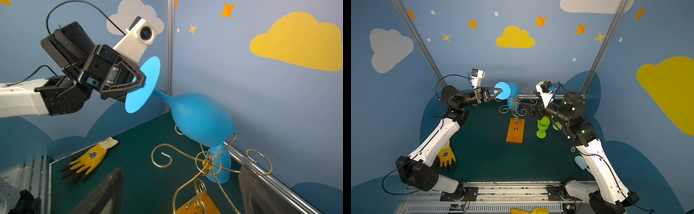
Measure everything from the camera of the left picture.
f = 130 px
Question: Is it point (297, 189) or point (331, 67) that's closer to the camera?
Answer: point (331, 67)

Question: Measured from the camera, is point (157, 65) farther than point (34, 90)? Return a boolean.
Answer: false

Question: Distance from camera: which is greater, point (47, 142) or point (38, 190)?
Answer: point (47, 142)

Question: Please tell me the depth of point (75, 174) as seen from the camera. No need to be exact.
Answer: 24 inches

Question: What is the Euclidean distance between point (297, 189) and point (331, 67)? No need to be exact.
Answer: 17 inches

